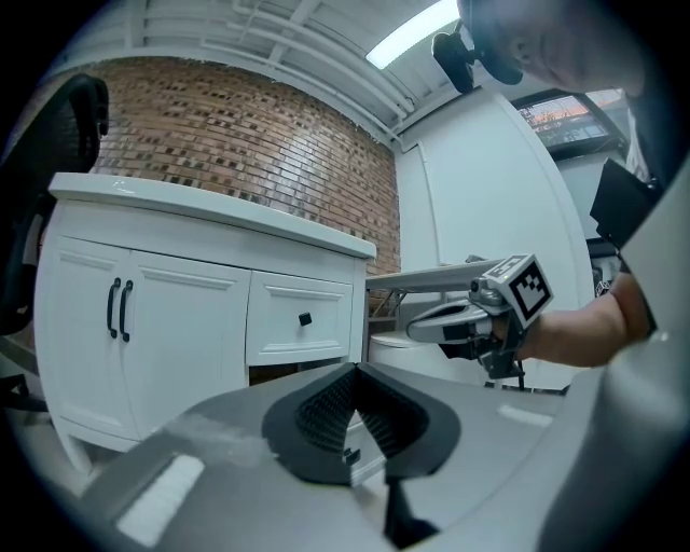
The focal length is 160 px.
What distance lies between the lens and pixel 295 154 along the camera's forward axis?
2.997 ft

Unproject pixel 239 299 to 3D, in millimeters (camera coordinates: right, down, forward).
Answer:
(-238, 49, 325)

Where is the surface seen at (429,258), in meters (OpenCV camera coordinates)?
(0.670, -0.153, 1.229)

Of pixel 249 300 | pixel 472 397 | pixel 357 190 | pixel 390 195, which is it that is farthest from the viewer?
pixel 390 195

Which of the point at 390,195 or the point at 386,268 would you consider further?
the point at 390,195

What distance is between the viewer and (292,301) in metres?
0.40

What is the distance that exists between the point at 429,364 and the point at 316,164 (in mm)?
1363

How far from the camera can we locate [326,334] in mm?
440

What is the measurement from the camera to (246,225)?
33.4cm

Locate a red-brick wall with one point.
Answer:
(226, 141)

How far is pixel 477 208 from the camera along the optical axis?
3.153 feet

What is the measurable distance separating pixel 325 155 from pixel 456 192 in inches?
42.04

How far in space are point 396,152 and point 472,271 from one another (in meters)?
1.78

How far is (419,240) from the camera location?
1.31 metres

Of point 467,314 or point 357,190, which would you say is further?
point 357,190

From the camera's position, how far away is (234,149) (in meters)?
0.69

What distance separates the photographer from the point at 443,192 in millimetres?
1164

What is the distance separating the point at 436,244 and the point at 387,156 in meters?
1.12
